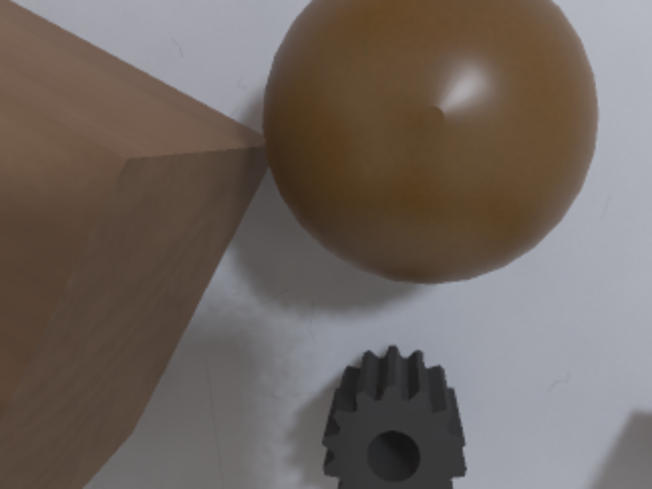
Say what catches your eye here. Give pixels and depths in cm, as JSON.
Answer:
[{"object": "gear", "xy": [393, 453], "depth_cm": 10.2}, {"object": "ball", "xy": [429, 117], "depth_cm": 5.9}]

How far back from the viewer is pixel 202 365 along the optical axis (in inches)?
4.47

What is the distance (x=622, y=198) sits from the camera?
0.10m

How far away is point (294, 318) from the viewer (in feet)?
0.36

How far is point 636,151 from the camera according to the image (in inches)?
3.84

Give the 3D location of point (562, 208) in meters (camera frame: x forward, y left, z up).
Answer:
(0.070, -0.027, 0.004)

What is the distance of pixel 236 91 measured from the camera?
104mm

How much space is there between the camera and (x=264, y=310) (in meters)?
0.11

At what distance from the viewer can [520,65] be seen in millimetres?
60

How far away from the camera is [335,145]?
2.50 inches
